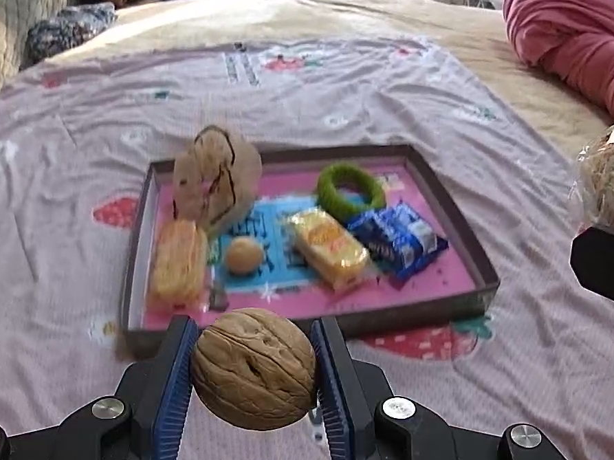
What's the actual width across the blue packet? Use metres.
That'd be about 0.071 meters.
Which lies at the greater depth: the pink blanket roll at pixel (587, 36) or the blue packet?
That would be the pink blanket roll.
